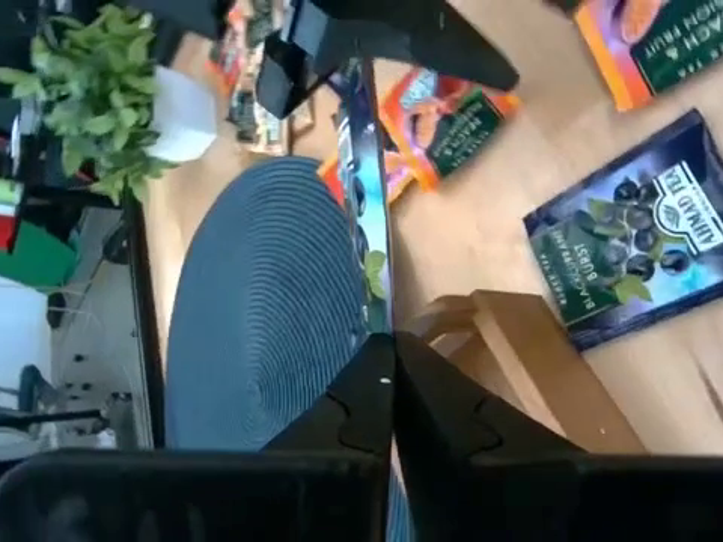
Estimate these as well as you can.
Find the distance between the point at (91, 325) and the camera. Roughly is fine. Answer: 3.49 m or so.
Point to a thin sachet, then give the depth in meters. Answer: (366, 197), 0.12 m
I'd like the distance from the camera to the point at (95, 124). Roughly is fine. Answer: About 0.40 m.
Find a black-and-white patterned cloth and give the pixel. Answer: I can't find the black-and-white patterned cloth in this picture.
